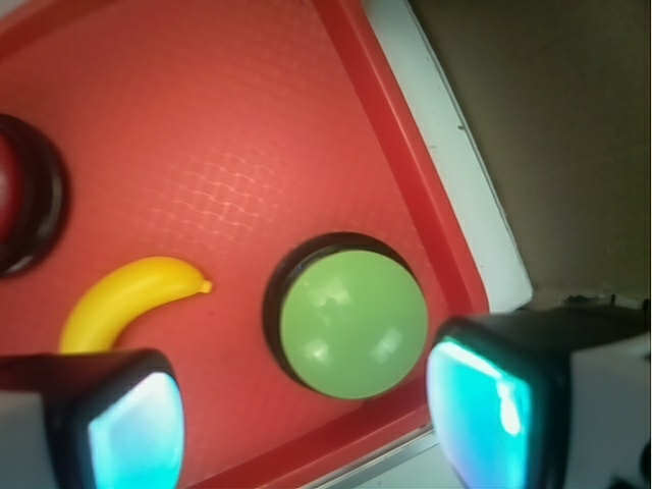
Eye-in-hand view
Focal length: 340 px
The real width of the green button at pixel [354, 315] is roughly 6.9cm.
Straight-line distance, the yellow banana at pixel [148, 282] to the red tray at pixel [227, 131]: 8.6cm.
